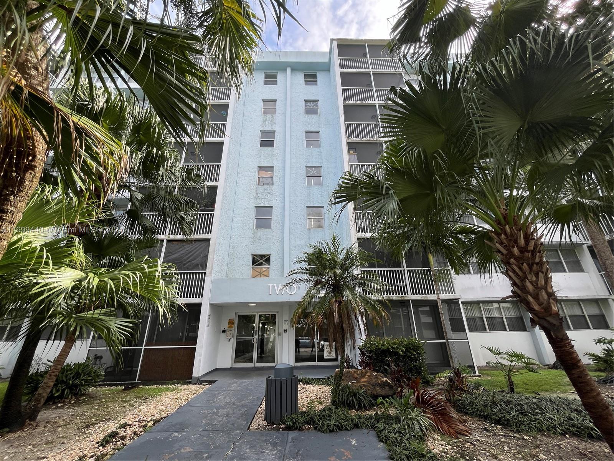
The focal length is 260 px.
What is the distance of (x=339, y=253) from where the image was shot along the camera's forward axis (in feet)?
24.7

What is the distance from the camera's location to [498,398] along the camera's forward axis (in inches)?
223

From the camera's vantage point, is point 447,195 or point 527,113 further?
point 447,195

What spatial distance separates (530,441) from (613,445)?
5.03ft

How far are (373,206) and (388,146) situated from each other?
1.45 meters

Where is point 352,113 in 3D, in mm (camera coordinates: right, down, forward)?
(2502, -6485, 14281)

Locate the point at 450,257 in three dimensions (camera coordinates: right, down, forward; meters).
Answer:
(3.35, 0.63, 6.01)

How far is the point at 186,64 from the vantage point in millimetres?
2479

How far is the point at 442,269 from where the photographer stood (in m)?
9.19

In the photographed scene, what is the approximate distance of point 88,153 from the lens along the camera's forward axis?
8.90ft

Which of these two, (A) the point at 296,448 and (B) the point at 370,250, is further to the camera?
(B) the point at 370,250

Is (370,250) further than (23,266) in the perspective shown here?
Yes

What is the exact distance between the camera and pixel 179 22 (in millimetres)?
2795

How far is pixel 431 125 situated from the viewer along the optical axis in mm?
4074

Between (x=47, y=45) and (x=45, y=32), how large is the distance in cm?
10

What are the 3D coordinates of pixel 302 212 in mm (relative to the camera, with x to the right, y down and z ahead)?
(-228, -924, 13320)

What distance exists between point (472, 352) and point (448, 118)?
961 cm

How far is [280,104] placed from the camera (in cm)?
1614

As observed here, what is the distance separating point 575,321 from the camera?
12.2 metres

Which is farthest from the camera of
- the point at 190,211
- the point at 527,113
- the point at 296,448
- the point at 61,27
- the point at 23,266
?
the point at 190,211

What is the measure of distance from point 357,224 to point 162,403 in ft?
29.8

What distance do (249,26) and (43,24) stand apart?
6.57 feet

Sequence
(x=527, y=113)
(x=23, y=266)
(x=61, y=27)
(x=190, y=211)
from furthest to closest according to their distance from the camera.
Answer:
(x=190, y=211) > (x=527, y=113) > (x=23, y=266) > (x=61, y=27)
